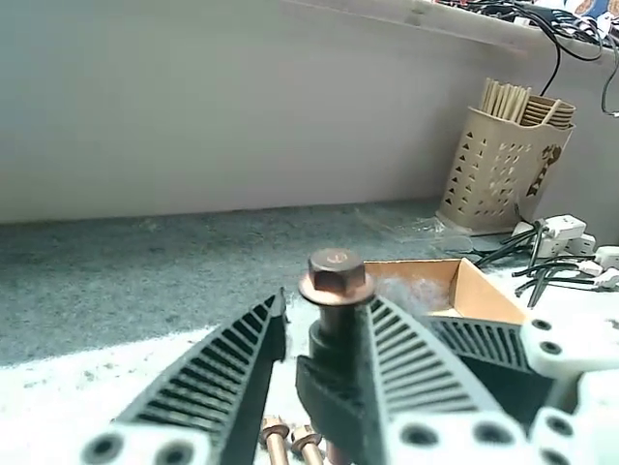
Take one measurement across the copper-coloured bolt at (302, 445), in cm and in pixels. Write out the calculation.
True size ≈ 1.5 cm
Edges: (292, 446), (317, 444)
Size in the image = √((317 - 292)² + (446 - 444)²) = 25 px
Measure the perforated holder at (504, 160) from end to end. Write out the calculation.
True size ≈ 15.4 cm
Edges: (486, 232), (519, 125)
Size in the image = √((519 - 486)² + (232 - 125)²) = 112 px
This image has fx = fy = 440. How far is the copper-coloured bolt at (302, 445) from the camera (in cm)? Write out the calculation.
Depth = focal length × true size / size in the image = 440 × 1.5 / 25 = 26.4 cm
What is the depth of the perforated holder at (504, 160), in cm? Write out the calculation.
Depth = focal length × true size / size in the image = 440 × 15.4 / 112 = 60.5 cm
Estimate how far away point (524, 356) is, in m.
0.126
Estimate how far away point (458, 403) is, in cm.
7.8
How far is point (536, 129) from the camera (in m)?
0.551
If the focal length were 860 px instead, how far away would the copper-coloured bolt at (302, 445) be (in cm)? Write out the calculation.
Depth = focal length × true size / size in the image = 860 × 1.5 / 25 = 51.6 cm
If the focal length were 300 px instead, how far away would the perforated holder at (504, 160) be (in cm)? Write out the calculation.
Depth = focal length × true size / size in the image = 300 × 15.4 / 112 = 41.2 cm
